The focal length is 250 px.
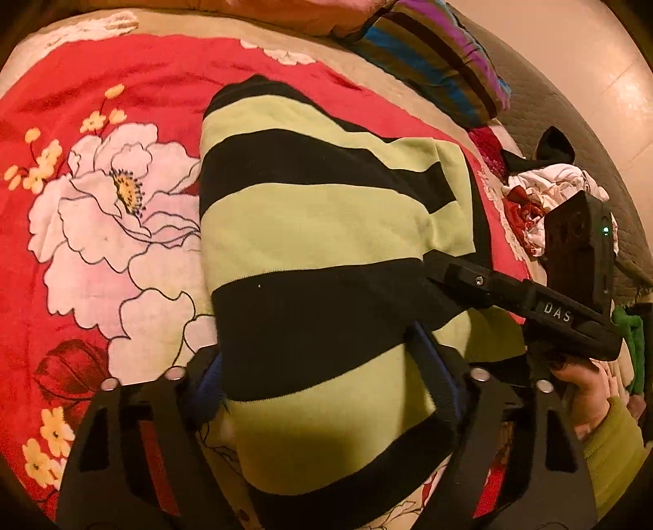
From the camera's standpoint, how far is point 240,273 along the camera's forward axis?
0.097 metres

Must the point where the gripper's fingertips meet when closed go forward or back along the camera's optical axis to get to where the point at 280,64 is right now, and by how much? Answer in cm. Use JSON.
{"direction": "forward", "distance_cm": 11.7}

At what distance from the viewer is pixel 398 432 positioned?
92 millimetres

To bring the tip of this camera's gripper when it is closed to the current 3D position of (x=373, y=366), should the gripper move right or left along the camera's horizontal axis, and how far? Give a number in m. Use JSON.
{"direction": "right", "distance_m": 0.020}

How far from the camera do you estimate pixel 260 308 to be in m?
0.092

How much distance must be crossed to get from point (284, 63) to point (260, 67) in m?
0.045

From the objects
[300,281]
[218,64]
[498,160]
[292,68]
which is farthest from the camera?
[498,160]

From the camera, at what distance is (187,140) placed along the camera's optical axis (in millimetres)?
144

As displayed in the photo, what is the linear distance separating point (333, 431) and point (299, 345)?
0.038m

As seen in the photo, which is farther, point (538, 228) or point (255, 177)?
point (538, 228)

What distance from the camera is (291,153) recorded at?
0.114 meters

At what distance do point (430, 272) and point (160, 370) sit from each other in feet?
0.497

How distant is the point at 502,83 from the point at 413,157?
0.961 meters

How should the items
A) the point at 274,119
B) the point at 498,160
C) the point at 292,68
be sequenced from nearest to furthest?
the point at 274,119 < the point at 292,68 < the point at 498,160

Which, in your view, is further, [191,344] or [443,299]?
[443,299]

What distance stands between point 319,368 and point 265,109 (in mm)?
137

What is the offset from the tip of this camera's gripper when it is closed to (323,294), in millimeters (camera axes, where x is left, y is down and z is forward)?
(1, -21, -29)

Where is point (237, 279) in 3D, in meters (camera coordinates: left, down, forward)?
(0.035, 0.007, 0.096)

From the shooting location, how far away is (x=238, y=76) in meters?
0.199

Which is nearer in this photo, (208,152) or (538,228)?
(208,152)

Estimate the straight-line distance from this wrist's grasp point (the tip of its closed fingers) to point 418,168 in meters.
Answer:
0.136

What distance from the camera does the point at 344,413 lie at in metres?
0.084

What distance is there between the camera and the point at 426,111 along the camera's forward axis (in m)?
0.550

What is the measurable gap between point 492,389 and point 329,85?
35.4 centimetres

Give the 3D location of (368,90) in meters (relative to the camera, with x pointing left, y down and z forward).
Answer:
(-0.069, -0.278, 0.339)

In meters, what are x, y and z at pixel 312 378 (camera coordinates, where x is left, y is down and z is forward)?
(0.005, 0.044, 0.086)

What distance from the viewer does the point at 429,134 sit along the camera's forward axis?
0.396 meters
